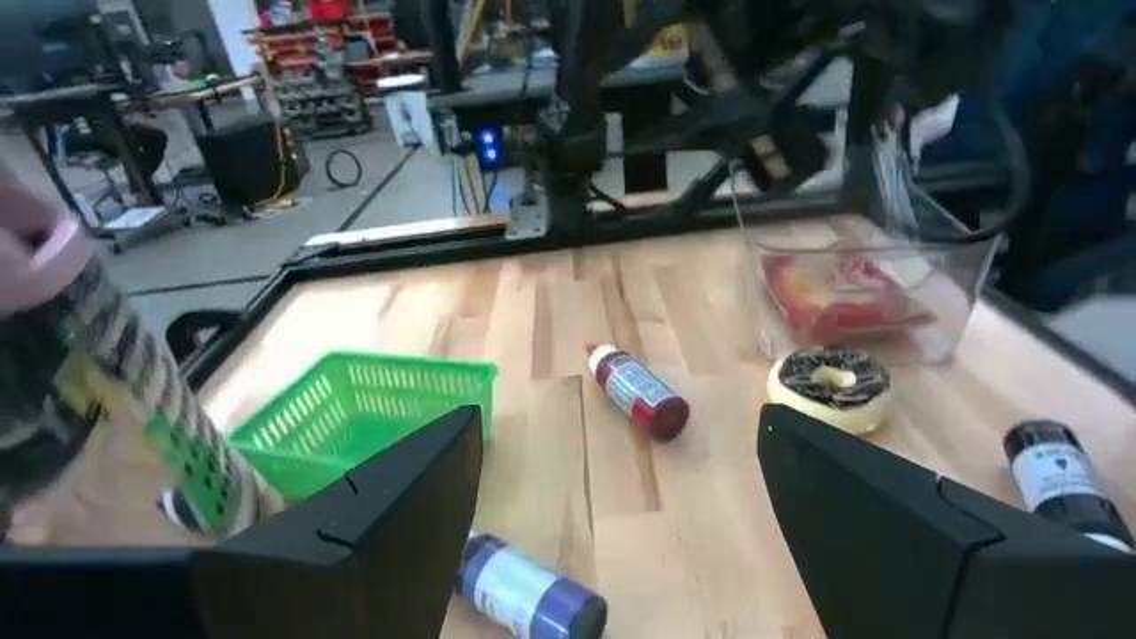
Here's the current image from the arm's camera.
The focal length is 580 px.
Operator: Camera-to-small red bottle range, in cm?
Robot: 39
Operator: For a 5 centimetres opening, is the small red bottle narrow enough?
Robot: yes
